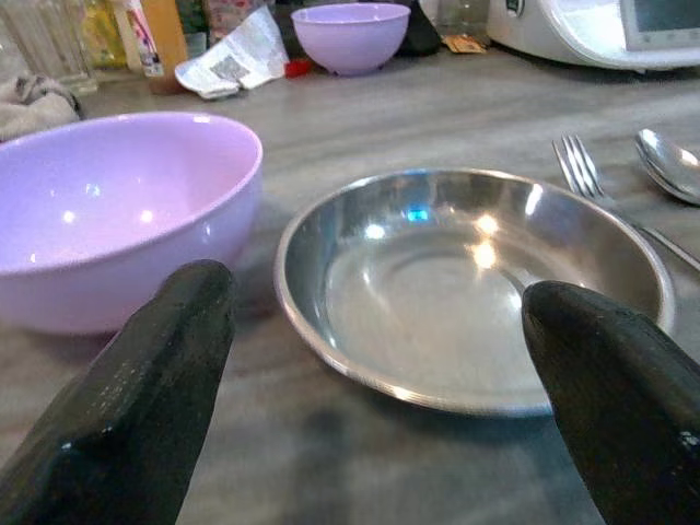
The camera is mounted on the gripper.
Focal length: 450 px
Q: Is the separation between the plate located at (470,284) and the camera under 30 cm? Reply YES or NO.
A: YES
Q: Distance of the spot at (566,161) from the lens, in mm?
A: 292
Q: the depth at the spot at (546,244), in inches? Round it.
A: 8
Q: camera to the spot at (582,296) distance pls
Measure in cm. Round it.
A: 8
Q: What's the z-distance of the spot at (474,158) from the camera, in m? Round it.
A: 0.33
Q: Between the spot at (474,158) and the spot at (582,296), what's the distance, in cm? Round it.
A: 26
